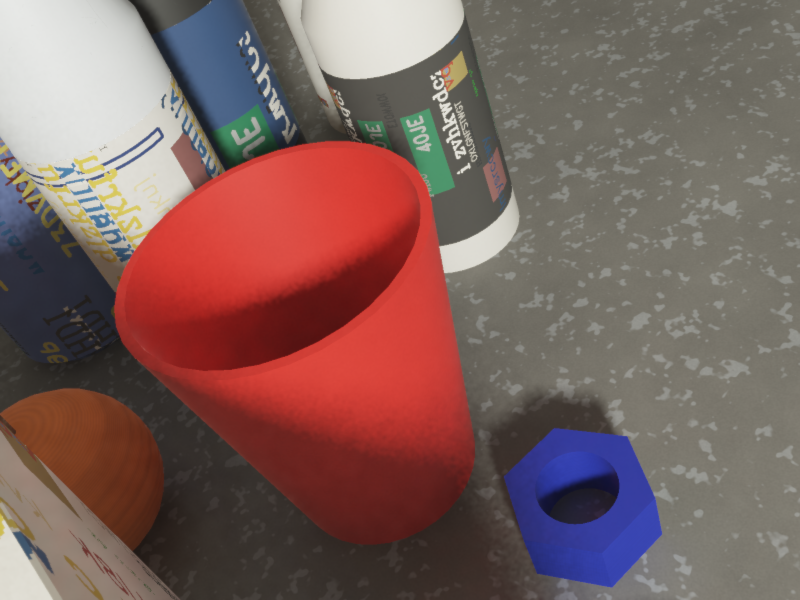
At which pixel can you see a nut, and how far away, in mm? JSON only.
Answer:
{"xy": [599, 539], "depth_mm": 247}

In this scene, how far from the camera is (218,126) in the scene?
36.6cm

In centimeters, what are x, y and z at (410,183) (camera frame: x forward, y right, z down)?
(24.7, 0.3, -3.2)

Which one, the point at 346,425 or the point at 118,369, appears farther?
the point at 118,369

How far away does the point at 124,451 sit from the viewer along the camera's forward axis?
11.52 inches

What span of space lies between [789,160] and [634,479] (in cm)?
16.9

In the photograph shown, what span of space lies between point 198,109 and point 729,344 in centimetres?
21.9

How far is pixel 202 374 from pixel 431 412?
0.229 ft

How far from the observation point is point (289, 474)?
0.833 ft

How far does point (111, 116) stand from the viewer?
28.4 centimetres

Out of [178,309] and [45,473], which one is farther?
[178,309]

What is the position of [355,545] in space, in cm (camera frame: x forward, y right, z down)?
(29.3, -1.4, 8.0)

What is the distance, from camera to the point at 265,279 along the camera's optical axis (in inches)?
11.60

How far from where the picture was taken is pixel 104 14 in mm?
277

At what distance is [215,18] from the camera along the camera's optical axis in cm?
34.5

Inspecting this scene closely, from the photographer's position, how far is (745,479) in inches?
10.57

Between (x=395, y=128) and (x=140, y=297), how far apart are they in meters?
0.11

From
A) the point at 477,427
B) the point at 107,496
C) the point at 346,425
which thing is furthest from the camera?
the point at 477,427
